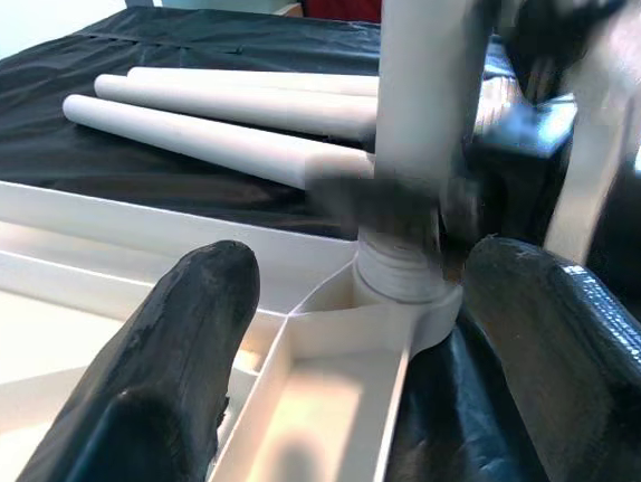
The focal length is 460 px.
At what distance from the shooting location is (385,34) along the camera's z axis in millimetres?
163

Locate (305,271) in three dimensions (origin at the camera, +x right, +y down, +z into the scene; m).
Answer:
(-0.008, 0.017, 0.254)

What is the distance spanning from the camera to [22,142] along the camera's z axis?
409mm

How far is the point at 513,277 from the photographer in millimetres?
79

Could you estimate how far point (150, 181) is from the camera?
34.9 centimetres

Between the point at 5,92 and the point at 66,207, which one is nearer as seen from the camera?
the point at 66,207

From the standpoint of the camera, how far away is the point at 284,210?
0.320m

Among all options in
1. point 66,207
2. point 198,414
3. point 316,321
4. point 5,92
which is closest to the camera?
point 198,414

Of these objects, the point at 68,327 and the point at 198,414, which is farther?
the point at 68,327

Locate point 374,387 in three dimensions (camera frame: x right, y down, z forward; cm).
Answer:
(2.4, 6.4, 19.8)

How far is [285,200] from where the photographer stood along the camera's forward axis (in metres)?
0.330

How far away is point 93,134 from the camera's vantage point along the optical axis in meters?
0.418

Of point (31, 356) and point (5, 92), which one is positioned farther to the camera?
point (5, 92)

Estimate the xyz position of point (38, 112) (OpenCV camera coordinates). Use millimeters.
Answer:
(-289, -132, 458)

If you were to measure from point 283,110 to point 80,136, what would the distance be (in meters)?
0.188

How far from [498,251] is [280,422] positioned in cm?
13.5

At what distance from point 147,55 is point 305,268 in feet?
1.600

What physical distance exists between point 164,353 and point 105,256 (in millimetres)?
251

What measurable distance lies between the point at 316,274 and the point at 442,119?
11.9 cm

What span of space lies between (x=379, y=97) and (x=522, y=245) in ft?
0.362

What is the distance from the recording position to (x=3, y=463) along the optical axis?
173mm

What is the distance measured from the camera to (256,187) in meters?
0.346

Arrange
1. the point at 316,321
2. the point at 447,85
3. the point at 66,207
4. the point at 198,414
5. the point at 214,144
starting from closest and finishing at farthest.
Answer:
the point at 198,414 → the point at 447,85 → the point at 316,321 → the point at 66,207 → the point at 214,144
